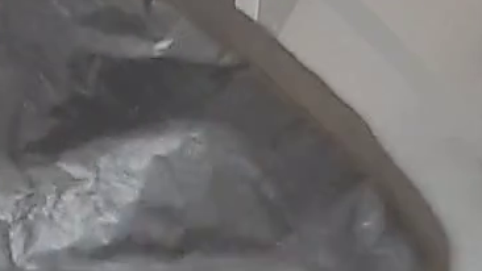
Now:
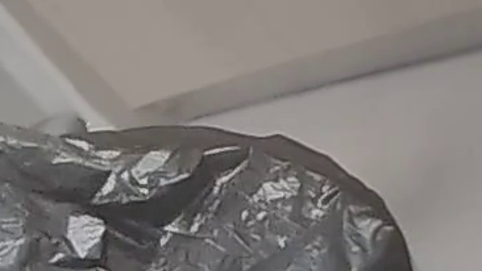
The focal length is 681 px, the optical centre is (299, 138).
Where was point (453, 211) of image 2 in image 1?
out of view
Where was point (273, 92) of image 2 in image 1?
out of view
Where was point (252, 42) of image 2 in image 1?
out of view
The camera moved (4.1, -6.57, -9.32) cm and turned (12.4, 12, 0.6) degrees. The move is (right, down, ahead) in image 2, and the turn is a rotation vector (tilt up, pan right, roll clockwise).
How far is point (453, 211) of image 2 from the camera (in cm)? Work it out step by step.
In image 1: out of view, so can't triangulate
Depth by eye ≈ 84.1 cm
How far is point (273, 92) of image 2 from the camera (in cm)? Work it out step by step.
In image 1: out of view, so can't triangulate
Depth by eye ≈ 126.3 cm
